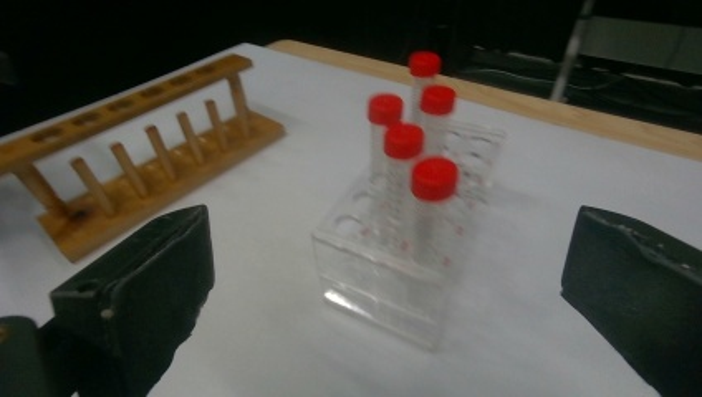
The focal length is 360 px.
farther from camera: the spot at 255,91 than the spot at 575,363? Yes or no? Answer: yes
The spot at 394,209 to the spot at 406,48, how far? Use a full sentence. Answer: The Euclidean distance from the spot at 394,209 to the spot at 406,48 measures 1529 millimetres.
Let me know the depth of the spot at 394,209. Use a full sentence. Answer: From the viewpoint of this photo, the spot at 394,209 is 224 millimetres away.
How far off is the spot at 255,52 from the spot at 381,149? Use a full sentence. Answer: The real-world distance between the spot at 381,149 and the spot at 255,52 is approximately 516 millimetres.
Depth reading at the spot at 381,149? Use a full sentence. Answer: In camera coordinates, the spot at 381,149 has a depth of 222 millimetres.
Does the spot at 255,52 or the spot at 406,48 sit farther from the camera? Use a full sentence. Answer: Given the spot at 255,52 and the spot at 406,48, the farther one from the lens is the spot at 406,48.
From the camera, how far is the spot at 522,286? Use a full sentence. Answer: The spot at 522,286 is at a depth of 257 millimetres.
